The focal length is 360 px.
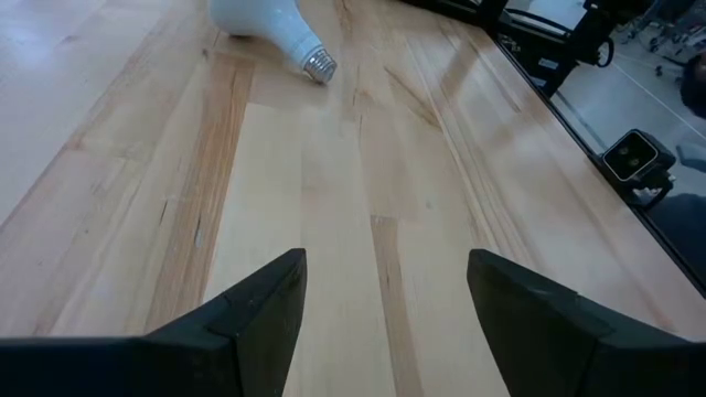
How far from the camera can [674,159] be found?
1.157 feet

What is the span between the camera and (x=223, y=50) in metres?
0.331

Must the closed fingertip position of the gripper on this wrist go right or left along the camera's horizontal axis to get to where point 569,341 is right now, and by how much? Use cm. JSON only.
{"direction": "right", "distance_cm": 2.8}

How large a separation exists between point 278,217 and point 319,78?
0.171 meters

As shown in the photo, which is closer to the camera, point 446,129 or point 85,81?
point 85,81

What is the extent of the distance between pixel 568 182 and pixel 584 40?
1.755 feet

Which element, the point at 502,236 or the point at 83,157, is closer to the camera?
the point at 83,157

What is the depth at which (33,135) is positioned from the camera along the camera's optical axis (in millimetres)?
205

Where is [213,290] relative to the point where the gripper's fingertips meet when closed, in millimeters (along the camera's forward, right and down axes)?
(68, -81, 26)

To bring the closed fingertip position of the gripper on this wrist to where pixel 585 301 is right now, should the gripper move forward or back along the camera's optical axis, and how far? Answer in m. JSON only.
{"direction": "back", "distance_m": 0.039}

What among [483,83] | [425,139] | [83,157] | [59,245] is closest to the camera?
[59,245]

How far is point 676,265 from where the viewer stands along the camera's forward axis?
1.089 ft

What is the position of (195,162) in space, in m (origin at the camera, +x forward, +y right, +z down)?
(0.230, -0.103, -0.025)

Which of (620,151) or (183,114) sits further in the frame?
(620,151)

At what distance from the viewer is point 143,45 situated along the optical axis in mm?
296

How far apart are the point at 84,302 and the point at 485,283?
168 millimetres

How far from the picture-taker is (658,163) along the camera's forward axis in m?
0.353

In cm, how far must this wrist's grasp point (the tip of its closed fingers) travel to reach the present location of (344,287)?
10.0

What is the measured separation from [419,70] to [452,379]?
36.5 centimetres

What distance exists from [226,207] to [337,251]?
0.071 metres

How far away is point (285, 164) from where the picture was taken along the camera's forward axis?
0.834ft

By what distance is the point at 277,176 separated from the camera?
24.4cm

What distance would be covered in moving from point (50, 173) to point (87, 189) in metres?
0.021

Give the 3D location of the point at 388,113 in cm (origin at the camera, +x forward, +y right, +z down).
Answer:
(34.9, 3.2, -8.6)

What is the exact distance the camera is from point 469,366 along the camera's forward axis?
0.195 metres

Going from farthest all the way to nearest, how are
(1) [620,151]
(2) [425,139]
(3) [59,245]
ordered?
1. (1) [620,151]
2. (2) [425,139]
3. (3) [59,245]

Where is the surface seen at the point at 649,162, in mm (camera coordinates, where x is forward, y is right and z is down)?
(356, 295, -39)
